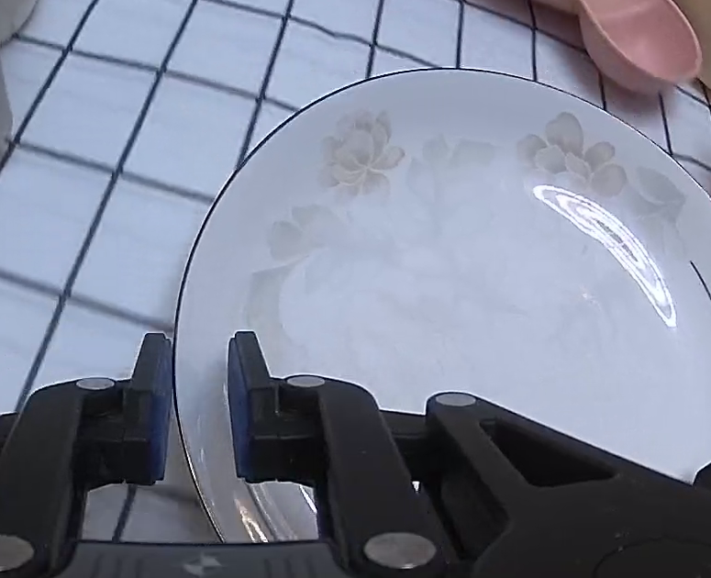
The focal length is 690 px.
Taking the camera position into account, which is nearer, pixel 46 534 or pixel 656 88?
pixel 46 534

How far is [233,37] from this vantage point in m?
0.253

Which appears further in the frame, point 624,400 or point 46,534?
point 624,400

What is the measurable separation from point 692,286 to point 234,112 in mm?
175

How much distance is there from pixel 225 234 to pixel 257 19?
0.130m

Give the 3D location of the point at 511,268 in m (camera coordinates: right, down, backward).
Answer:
(0.050, -0.005, -0.215)

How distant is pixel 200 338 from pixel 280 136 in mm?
62

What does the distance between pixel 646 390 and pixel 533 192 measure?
0.249 ft

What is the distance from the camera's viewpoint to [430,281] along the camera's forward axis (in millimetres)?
206

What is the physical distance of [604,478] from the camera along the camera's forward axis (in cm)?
8.4

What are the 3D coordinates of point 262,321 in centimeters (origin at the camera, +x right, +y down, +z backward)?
(-2.4, 0.8, -17.5)

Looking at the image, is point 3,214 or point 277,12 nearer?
point 3,214

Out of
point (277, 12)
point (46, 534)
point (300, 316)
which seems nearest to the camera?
point (46, 534)

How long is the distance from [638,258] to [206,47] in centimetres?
17.8

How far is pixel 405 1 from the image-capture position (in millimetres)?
290

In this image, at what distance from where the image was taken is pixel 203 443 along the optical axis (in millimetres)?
148

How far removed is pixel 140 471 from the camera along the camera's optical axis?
0.098 metres

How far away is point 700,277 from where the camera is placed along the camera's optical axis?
0.716 ft

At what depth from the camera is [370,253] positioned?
201 millimetres

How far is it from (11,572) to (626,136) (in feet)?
0.750

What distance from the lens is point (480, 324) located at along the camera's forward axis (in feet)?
0.680

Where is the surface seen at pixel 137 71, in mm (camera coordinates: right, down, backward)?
(-79, -80, -234)

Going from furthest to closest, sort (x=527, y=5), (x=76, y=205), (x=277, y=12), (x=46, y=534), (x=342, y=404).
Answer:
(x=527, y=5), (x=277, y=12), (x=76, y=205), (x=342, y=404), (x=46, y=534)
